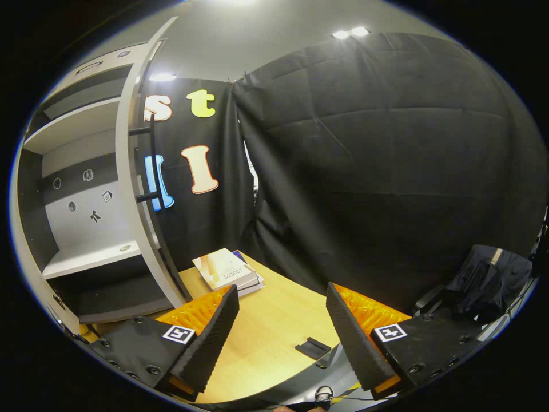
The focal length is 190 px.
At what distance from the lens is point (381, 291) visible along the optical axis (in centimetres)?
63.9

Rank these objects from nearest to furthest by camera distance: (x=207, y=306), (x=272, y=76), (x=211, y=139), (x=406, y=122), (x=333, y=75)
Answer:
1. (x=207, y=306)
2. (x=406, y=122)
3. (x=333, y=75)
4. (x=272, y=76)
5. (x=211, y=139)

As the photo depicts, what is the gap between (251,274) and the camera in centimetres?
61.6

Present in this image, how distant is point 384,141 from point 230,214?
89.7 cm

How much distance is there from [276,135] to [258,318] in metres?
0.877

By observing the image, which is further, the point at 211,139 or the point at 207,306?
the point at 211,139

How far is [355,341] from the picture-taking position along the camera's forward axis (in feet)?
0.205

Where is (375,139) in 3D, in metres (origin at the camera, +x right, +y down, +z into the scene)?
(0.347, -0.265, 0.526)

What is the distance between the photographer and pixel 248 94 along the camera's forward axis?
0.927 metres

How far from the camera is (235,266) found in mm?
656

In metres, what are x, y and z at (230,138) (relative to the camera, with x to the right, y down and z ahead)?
(-0.273, -0.471, 1.040)

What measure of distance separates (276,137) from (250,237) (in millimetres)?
706

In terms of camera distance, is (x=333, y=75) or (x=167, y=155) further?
(x=167, y=155)

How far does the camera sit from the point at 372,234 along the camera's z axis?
2.087 feet

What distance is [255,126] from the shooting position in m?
0.962

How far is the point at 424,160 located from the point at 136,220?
0.710 metres

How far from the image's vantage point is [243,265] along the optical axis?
657 millimetres

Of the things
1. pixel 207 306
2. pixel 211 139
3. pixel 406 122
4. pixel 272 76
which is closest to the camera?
pixel 207 306

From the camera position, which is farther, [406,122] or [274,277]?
[274,277]

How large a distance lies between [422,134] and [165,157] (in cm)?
111.7

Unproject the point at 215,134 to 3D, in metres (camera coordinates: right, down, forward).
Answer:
(-0.359, -0.492, 0.999)

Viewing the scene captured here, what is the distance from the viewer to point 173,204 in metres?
0.833

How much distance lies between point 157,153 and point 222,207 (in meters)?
0.511
